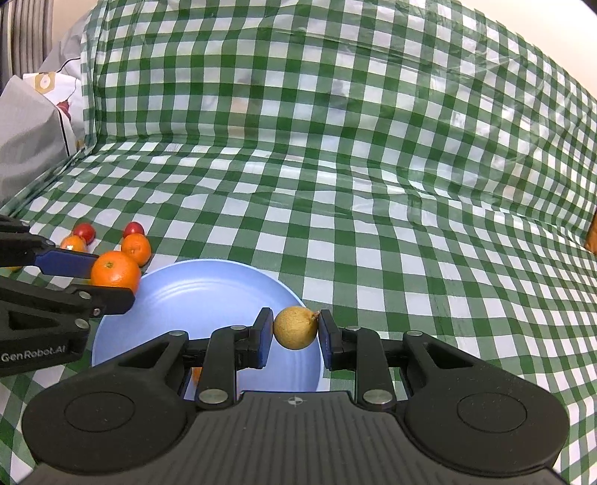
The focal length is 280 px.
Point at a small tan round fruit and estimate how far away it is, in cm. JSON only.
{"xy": [296, 327], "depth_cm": 13.4}
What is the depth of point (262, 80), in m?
0.448
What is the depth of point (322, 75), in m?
0.441
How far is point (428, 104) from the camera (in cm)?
44.0
